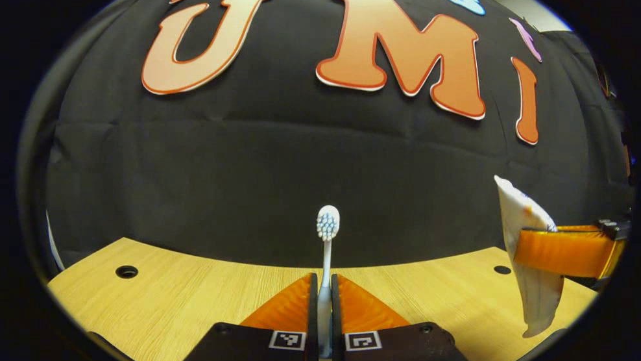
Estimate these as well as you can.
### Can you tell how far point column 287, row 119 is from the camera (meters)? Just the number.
0.340

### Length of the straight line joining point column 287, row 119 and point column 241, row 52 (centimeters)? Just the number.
18.1

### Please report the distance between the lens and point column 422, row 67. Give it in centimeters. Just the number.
31.7

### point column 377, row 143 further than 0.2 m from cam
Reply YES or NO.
YES

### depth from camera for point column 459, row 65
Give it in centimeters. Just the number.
31.3

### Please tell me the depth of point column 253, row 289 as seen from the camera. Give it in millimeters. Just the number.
319

